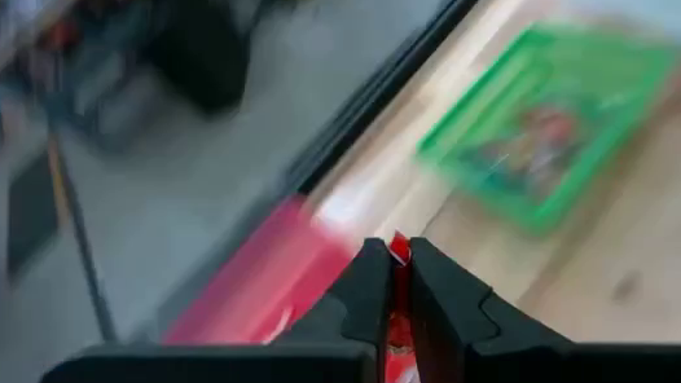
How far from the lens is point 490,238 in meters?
0.314

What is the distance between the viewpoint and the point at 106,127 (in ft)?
10.262

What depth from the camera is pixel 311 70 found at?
223.8 centimetres

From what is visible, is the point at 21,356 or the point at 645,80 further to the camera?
the point at 21,356

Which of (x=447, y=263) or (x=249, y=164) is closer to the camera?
(x=447, y=263)

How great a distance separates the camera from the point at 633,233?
0.266 meters

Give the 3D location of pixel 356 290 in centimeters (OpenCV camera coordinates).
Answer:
(0.3, 1.8, 7.6)

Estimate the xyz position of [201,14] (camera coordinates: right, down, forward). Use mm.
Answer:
(-761, -969, 2300)

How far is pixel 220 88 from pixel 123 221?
89.7 centimetres

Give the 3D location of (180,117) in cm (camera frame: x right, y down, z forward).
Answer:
(-100.6, -47.1, 267.3)

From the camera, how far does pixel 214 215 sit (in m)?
1.954

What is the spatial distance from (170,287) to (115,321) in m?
0.307

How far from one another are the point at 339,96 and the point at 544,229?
1.774 meters

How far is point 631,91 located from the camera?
0.292 meters

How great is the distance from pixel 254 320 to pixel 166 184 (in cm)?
213.6

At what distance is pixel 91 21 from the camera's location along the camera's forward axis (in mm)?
2486

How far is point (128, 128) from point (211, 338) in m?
2.970

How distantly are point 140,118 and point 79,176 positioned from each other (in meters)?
0.562

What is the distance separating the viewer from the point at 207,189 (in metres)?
2.099

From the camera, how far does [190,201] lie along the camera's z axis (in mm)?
2112

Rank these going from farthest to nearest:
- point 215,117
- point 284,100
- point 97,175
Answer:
point 97,175 > point 215,117 > point 284,100

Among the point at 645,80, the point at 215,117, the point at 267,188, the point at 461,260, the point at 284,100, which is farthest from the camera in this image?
the point at 215,117

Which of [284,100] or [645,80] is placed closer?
[645,80]
